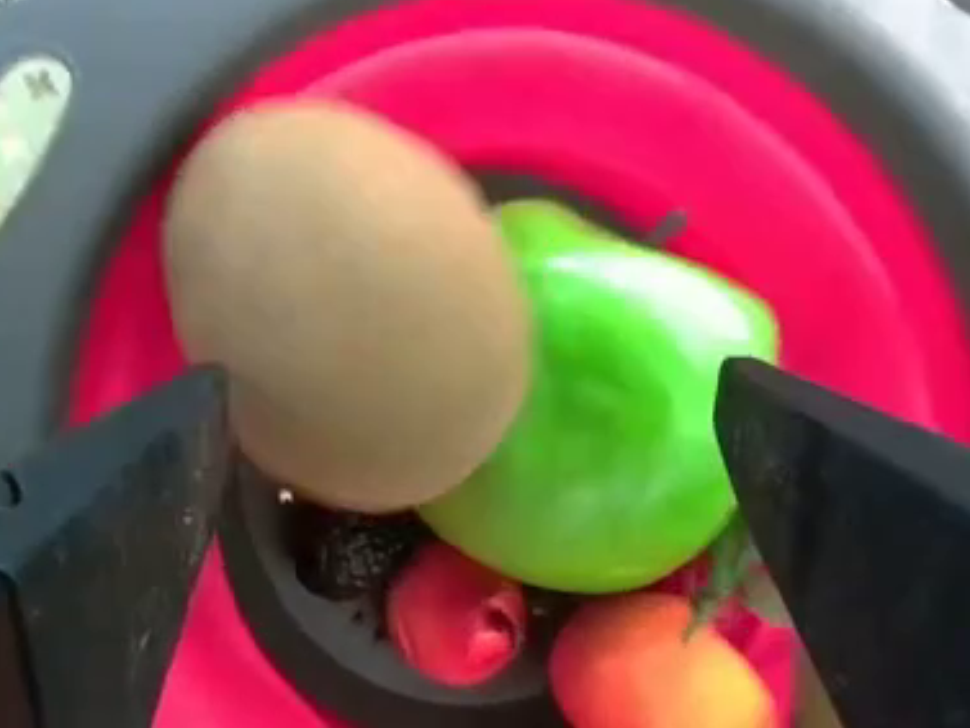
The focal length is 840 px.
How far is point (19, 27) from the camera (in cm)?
12.8
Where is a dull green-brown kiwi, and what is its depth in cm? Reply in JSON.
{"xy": [335, 258], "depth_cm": 12.1}
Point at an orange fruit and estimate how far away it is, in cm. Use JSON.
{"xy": [644, 677], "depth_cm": 15.3}
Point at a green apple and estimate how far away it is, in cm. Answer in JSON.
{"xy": [593, 500], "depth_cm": 14.5}
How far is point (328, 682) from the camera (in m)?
0.17
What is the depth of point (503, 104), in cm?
18.7
